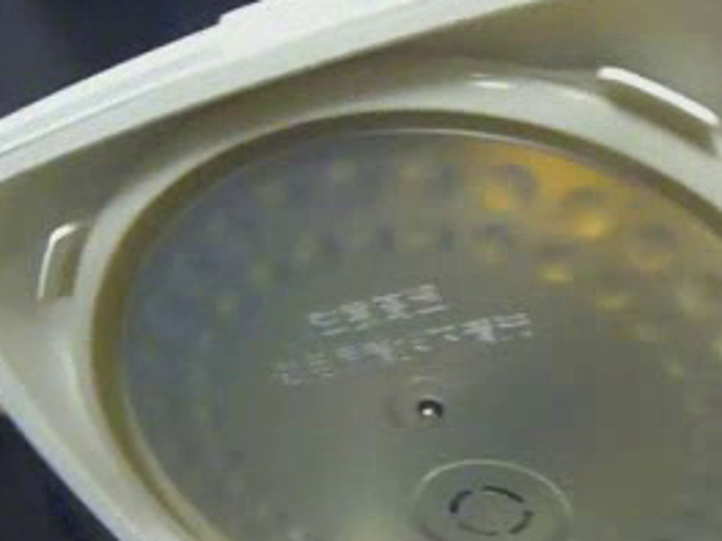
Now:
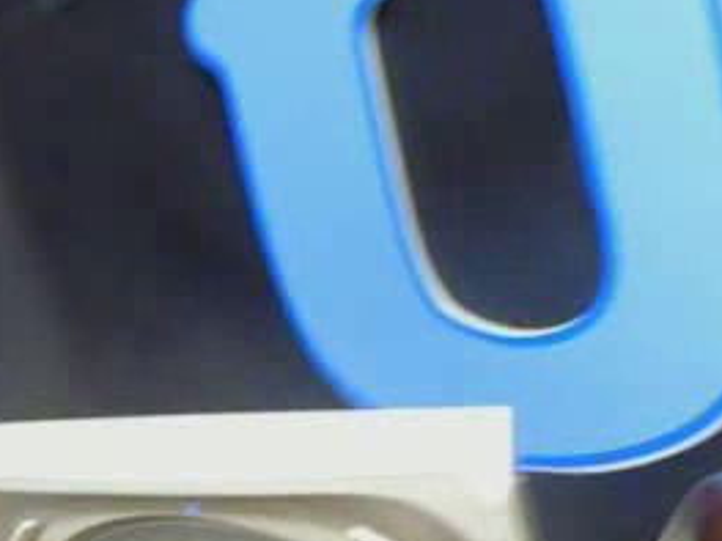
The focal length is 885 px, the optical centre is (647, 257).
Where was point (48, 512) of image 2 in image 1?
[77, 203]
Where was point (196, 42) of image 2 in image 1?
out of view
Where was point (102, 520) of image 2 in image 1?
[176, 166]
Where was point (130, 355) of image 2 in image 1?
hidden
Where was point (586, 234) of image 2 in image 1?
out of view
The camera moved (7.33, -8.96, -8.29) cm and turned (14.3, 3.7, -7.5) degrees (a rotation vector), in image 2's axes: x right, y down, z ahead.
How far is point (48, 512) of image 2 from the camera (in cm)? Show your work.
Same point in image 1: (77, 203)
Lens distortion: too large to triangulate
Estimated depth ≈ 23.3 cm
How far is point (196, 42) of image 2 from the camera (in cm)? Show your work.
Same point in image 1: out of view, so can't triangulate
Estimated depth ≈ 42.3 cm
